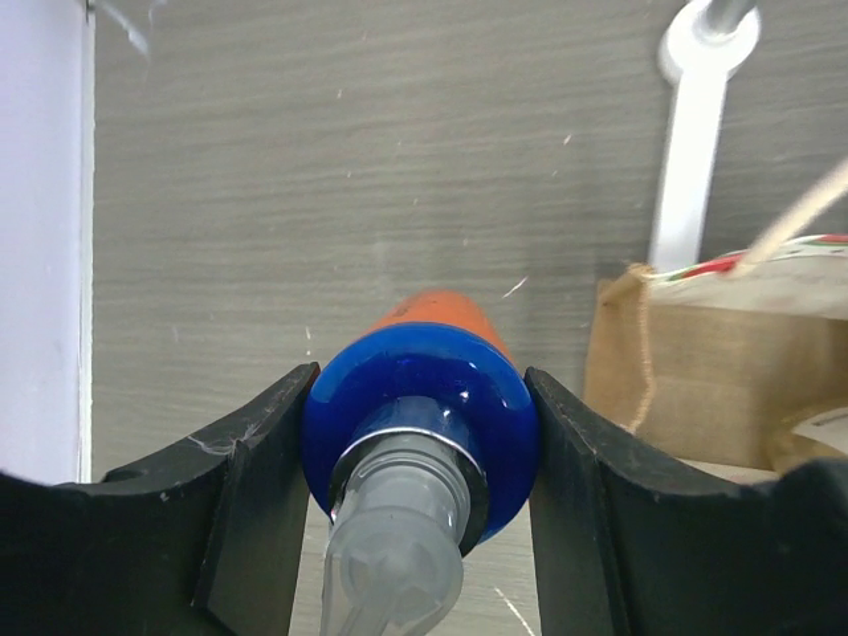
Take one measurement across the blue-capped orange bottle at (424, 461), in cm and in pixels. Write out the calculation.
True span ~ 5.3 cm
Edge pixels: (305, 475), (538, 448)
Span in pixels = sqrt((538 - 305)**2 + (475 - 448)**2) = 235 px
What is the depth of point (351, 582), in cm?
7.8
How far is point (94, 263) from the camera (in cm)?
52.5
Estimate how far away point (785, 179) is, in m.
0.370
